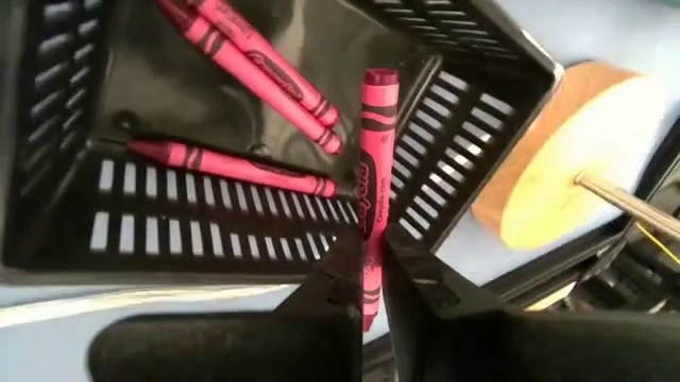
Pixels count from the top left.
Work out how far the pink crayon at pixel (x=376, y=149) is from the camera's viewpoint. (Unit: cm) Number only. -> 8.5
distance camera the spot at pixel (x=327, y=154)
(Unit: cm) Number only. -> 16.9
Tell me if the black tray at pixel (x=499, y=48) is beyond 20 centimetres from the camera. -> no
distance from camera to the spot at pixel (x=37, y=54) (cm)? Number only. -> 6.6
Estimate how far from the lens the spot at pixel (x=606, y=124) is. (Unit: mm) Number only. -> 215
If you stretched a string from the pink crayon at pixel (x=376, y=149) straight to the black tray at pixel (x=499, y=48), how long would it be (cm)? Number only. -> 7.2
